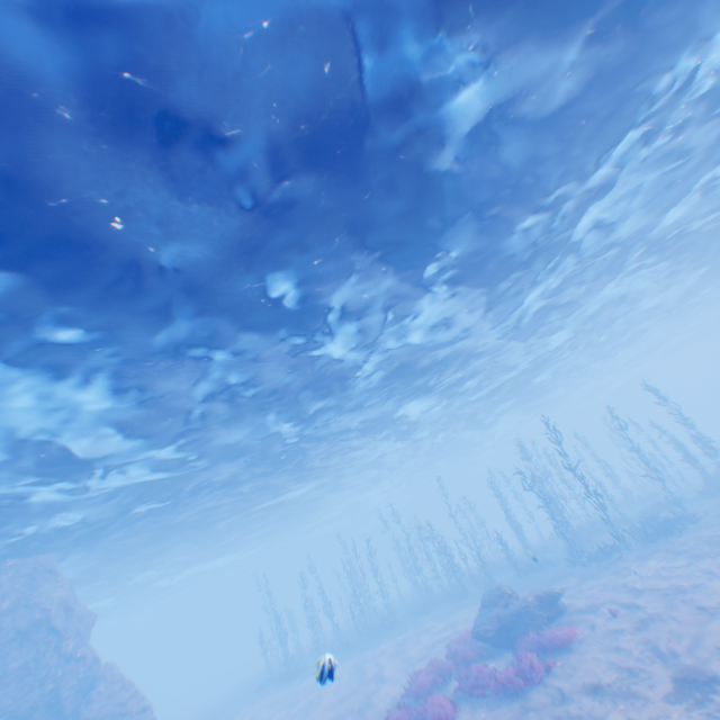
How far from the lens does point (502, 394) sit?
3409 centimetres

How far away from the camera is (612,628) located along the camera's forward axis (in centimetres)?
1202

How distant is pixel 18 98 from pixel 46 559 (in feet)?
83.7

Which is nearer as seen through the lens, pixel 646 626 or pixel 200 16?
pixel 200 16

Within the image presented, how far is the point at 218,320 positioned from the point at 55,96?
20.4ft

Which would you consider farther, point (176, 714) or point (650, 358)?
point (650, 358)

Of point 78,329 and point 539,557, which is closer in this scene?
point 78,329

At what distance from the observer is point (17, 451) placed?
41.2 ft

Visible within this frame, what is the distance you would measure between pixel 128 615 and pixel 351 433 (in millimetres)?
61607

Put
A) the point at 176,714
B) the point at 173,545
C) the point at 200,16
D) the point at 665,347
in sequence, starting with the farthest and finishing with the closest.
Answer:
the point at 665,347, the point at 176,714, the point at 173,545, the point at 200,16

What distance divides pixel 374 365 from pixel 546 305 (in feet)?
35.1

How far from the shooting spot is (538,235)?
46.9ft

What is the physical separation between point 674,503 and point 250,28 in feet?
95.2

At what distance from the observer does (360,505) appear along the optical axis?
5944cm

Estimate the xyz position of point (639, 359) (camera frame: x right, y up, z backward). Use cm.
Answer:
(3793, 8, -4884)

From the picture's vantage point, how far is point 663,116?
37.7 ft

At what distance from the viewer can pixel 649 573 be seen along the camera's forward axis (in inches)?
593

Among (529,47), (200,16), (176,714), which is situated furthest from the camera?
(176,714)

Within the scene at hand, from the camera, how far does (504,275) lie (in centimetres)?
1580

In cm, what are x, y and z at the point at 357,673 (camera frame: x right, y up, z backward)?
(-16, -1798, -2066)

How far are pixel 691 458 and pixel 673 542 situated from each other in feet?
30.2

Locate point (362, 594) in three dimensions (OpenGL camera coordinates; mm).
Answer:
(269, -22418, -34406)

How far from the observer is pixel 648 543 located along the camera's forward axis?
62.0 feet
